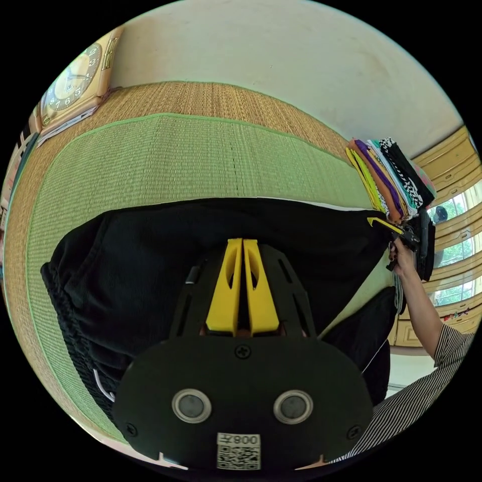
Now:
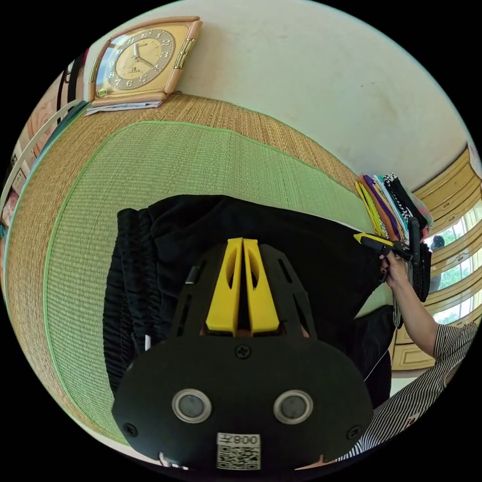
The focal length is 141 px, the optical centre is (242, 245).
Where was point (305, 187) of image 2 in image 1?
[270, 162]
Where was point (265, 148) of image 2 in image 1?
[212, 121]
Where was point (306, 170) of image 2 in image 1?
[274, 140]
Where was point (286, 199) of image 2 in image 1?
[235, 185]
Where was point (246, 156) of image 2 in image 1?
[179, 140]
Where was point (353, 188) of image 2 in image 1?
[344, 156]
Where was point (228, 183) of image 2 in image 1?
[147, 185]
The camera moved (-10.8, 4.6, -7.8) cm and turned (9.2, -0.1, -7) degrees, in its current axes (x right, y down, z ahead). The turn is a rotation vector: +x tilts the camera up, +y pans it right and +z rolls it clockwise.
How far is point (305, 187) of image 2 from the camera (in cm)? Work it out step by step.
Match in image 1: (270, 162)
Lens distortion: too large to triangulate
Depth ≈ 37.7 cm
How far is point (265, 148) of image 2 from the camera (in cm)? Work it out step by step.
Match in image 1: (212, 121)
Lens distortion: too large to triangulate
Depth ≈ 36.7 cm
